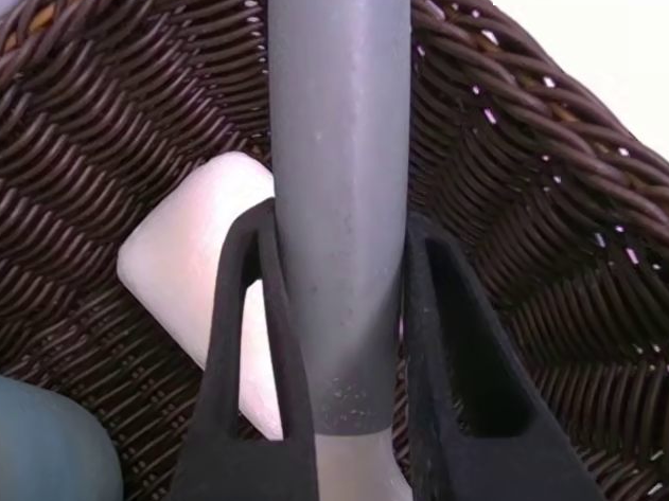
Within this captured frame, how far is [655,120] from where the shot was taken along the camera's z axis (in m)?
0.26

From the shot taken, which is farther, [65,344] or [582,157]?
[65,344]

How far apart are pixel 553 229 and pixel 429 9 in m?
0.06

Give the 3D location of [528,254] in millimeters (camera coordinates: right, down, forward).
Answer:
(52, 1, 187)

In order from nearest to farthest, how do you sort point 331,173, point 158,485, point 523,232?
point 331,173 → point 523,232 → point 158,485

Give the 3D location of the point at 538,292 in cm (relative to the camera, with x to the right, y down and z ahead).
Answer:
(5.6, 1.2, 19.4)

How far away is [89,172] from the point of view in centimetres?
21.5

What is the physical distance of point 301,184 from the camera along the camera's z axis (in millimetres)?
134

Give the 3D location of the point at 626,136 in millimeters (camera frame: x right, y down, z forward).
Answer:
(63, -25, 152)

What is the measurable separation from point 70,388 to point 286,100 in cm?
15.9

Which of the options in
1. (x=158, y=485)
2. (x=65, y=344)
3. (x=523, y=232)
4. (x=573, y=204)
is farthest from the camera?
(x=65, y=344)

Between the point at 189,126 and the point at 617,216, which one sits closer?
the point at 617,216

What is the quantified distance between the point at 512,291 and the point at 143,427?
133 mm

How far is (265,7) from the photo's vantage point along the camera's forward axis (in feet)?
0.67

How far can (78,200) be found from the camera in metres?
0.22

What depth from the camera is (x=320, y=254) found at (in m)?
0.14

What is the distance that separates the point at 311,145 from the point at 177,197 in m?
0.10

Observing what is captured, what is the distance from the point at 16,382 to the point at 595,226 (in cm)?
15.6

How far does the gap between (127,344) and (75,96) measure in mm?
95

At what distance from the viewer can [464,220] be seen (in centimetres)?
20.2

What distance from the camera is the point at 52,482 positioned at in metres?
0.17

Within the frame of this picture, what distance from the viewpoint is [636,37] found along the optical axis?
0.901ft

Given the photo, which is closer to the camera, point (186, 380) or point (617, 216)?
point (617, 216)
